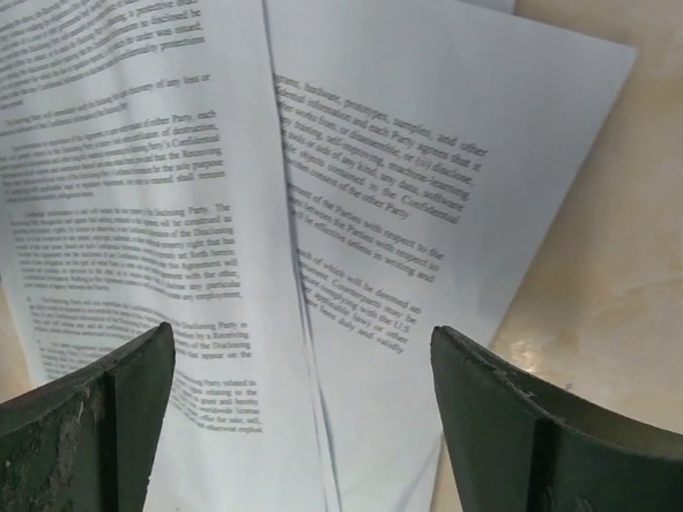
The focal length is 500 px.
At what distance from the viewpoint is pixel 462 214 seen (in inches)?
6.20

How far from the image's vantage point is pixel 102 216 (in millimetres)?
237

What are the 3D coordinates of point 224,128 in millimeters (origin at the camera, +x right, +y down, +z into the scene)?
(-45, -49, 190)

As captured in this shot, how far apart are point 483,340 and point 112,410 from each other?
0.375 feet

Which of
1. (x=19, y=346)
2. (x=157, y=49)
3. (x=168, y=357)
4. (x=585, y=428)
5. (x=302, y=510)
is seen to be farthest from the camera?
(x=19, y=346)

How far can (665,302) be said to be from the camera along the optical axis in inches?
5.46

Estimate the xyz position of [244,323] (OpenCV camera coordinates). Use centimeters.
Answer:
(-4.2, 2.9, 21.2)

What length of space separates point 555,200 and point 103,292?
21.6 cm

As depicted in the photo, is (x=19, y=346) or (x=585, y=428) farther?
(x=19, y=346)

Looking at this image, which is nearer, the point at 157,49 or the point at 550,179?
the point at 550,179

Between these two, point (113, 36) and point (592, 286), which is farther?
point (113, 36)

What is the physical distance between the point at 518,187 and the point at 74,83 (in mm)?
197

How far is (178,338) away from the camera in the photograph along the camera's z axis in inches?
9.21

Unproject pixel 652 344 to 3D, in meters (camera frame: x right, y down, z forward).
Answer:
(0.087, 0.025, 0.143)

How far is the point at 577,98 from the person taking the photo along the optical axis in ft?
0.445

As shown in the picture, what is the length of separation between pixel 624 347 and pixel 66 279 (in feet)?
0.854

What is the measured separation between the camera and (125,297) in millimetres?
245

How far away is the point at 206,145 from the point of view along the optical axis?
19.6 centimetres

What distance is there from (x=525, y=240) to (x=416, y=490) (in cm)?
10.8

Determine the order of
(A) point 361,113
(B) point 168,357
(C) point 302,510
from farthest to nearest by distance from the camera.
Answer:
(C) point 302,510 → (A) point 361,113 → (B) point 168,357

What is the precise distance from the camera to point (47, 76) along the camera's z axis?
22.9 centimetres

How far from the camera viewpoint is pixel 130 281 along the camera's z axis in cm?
24.0

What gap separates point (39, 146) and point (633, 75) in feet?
0.837
